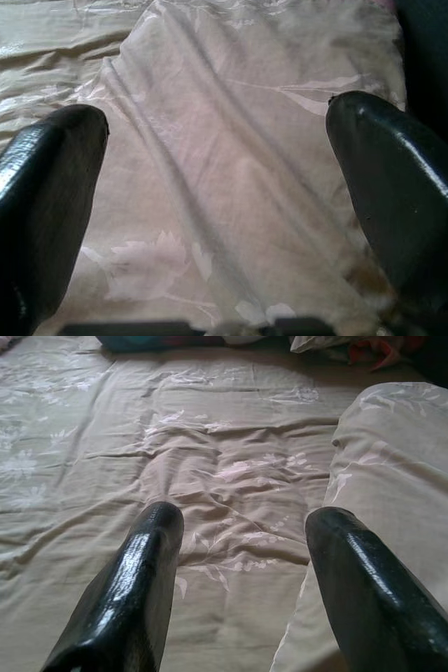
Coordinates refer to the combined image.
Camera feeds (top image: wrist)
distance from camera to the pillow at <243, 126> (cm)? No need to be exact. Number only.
32
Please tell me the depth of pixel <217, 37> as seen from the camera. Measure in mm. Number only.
403
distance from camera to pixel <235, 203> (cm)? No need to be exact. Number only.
27
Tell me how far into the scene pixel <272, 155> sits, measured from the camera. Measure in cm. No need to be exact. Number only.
29
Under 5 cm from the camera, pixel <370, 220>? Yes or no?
No
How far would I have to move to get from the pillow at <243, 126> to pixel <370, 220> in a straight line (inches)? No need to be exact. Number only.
9
